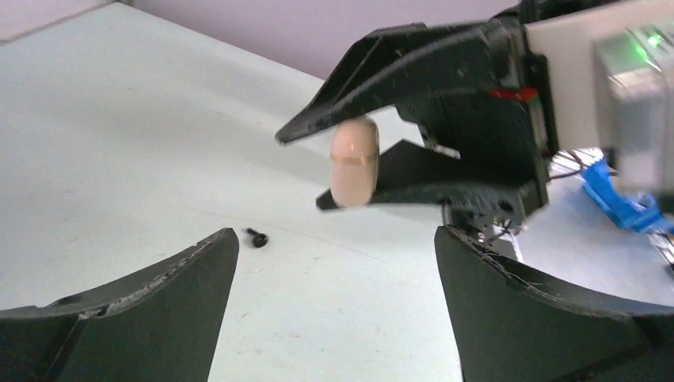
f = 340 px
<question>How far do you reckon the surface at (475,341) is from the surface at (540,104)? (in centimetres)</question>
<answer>about 10.0 centimetres</answer>
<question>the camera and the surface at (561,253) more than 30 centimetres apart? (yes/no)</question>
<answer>yes</answer>
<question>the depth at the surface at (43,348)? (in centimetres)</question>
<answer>about 5.3 centimetres</answer>
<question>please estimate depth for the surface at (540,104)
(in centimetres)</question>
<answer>about 14.2 centimetres</answer>
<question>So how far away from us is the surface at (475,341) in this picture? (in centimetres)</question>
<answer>about 10.3 centimetres</answer>
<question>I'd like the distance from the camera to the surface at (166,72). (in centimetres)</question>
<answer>about 57.8 centimetres</answer>
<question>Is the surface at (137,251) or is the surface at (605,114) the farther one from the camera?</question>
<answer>the surface at (137,251)</answer>
